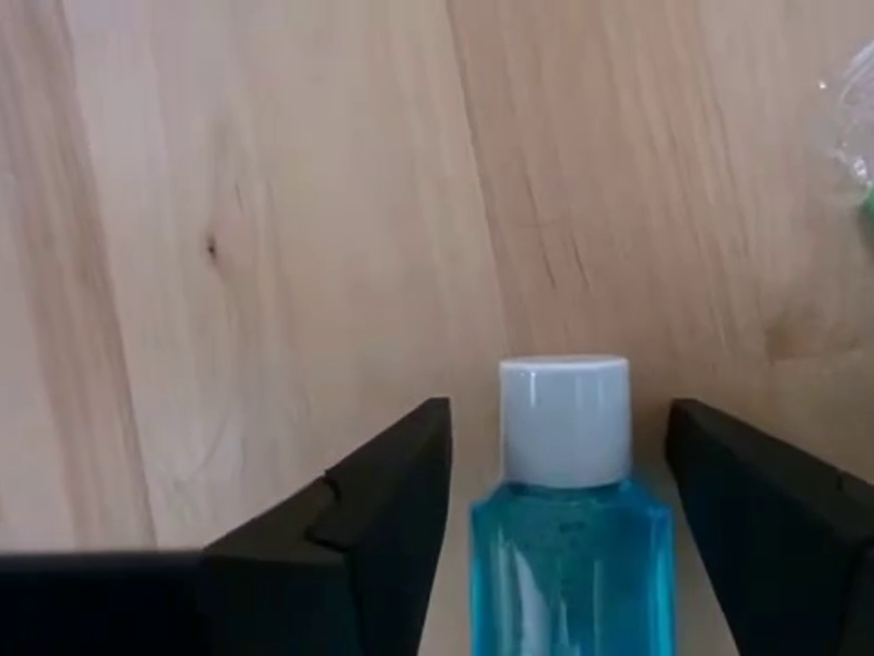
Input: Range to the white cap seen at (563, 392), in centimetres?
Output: 9.1 cm
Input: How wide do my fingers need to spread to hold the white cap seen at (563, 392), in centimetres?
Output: 2.1 cm
